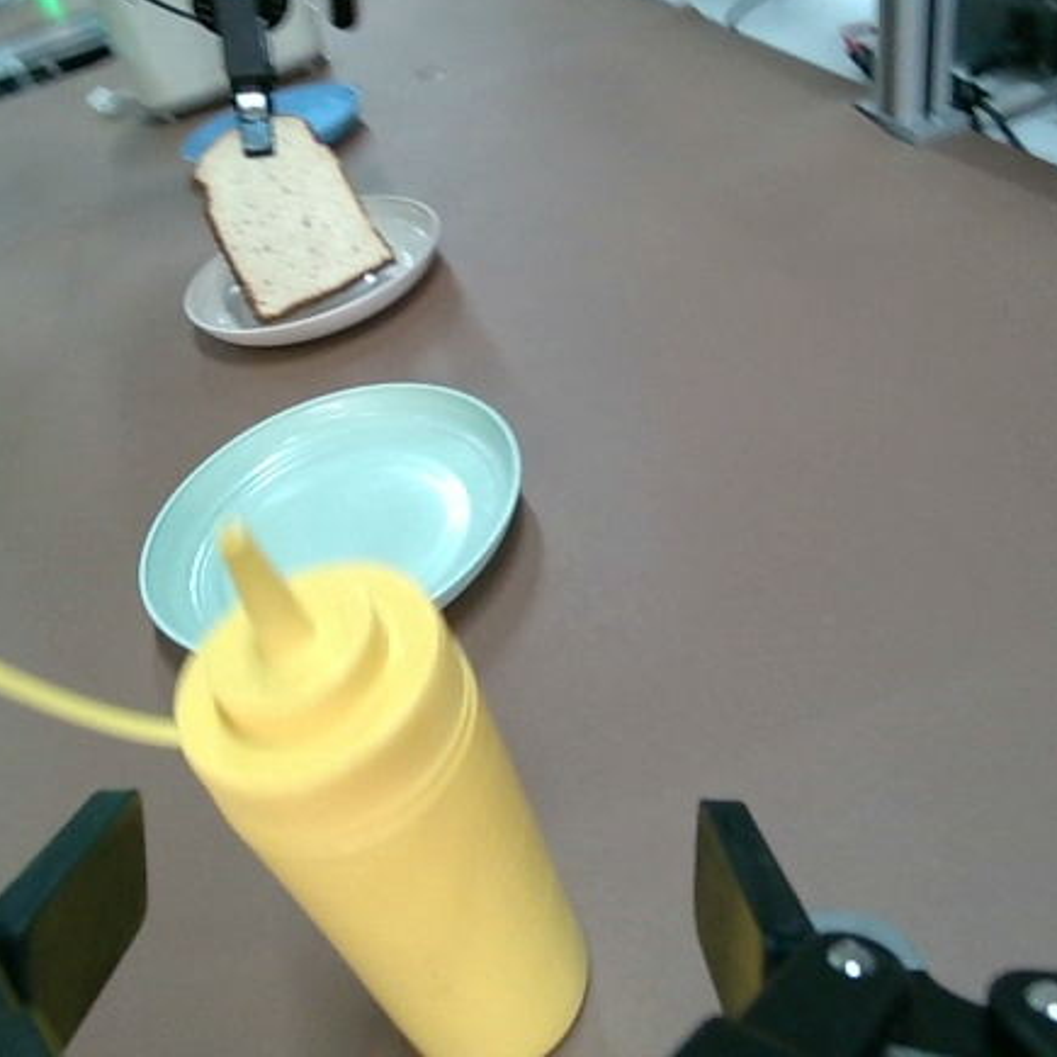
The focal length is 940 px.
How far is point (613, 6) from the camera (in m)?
1.12
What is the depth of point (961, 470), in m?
0.42
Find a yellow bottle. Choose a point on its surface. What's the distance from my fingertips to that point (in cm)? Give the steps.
Where the fingertips would meet: at (430, 820), depth ≈ 16.4 cm
Yellow bottle: at (380, 788), depth ≈ 19.2 cm
Forward = object depth - fingertip depth = 19.2 - 16.4 = 2.8 cm
Right of the fingertips ≈ -1.2 cm
Down from the fingertips ≈ 0.4 cm
Straight-line distance = √(forward² + right² + down²) = √(2.8² + (-1.2)² + 0.4²) = 3.1 cm
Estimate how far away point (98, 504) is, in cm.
56.8
